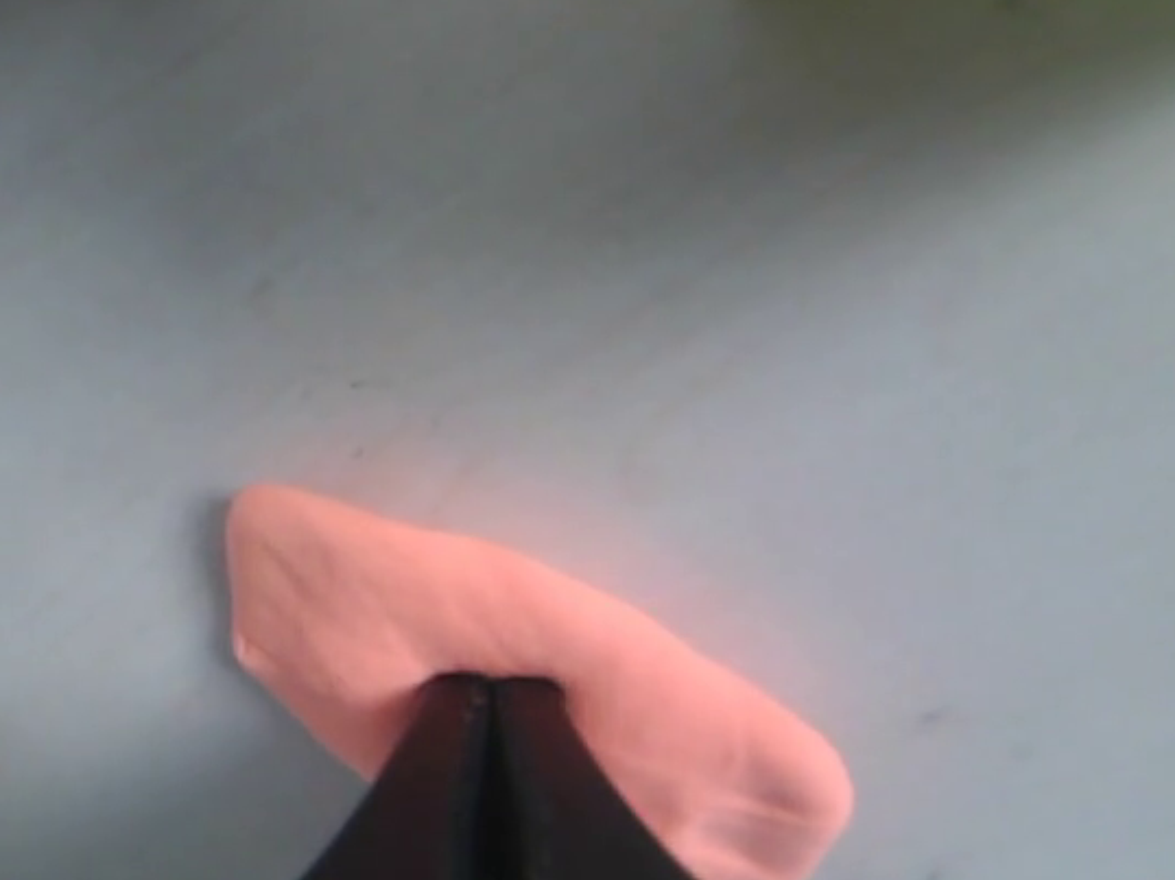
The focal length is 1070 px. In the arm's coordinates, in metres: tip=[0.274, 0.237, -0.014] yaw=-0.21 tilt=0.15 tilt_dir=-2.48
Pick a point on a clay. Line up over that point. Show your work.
Clay: at (359, 605)
Where the gripper would land: (495, 738)
Gap right in the picture ≈ -0.014 m
Gap up in the picture ≈ 0.019 m
Picture right, in the arm's axes = (cos(yaw), sin(yaw)) = (cos(-0.21), sin(-0.21)) = (0.978, -0.208)
Picture up, in the arm's axes = (-sin(yaw), cos(yaw)) = (0.208, 0.978)
Move = gap right * picture right + gap up * picture up = -0.014 * (0.978, -0.208) + 0.019 * (0.208, 0.978) = (-0.010, 0.021) m
Target = tip + move = (0.274, 0.237) + (-0.010, 0.021) = (0.264, 0.258) m
Length of the move = sqrt((-0.010)^2 + 0.021^2) = 0.023 m
Already lined up (within 0.02 m)? 0.023 >= 0.02, so no
